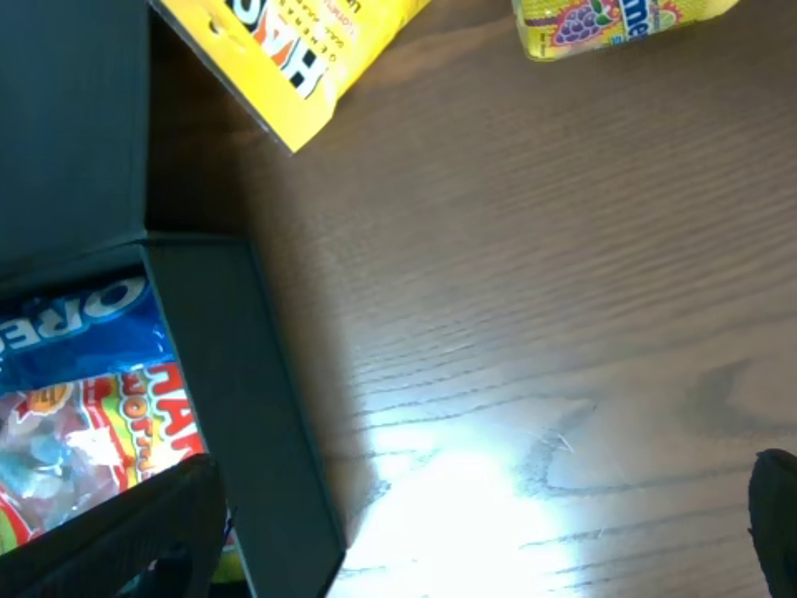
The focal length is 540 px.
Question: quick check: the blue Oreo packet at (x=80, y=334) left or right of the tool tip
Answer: left

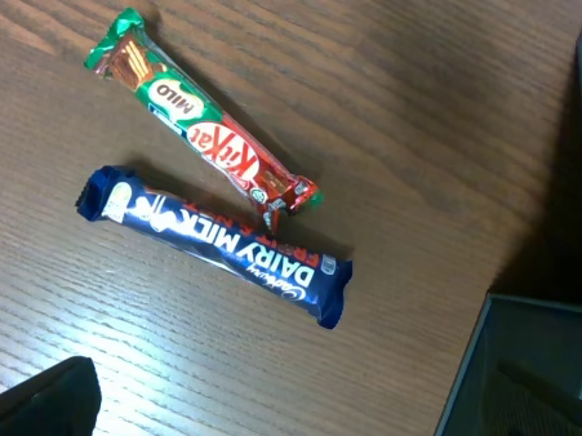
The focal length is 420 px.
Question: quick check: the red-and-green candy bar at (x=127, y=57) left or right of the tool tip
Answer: left

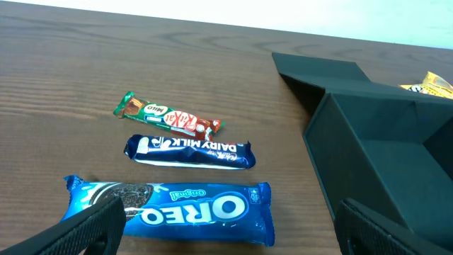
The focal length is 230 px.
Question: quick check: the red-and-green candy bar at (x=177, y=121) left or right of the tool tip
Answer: left

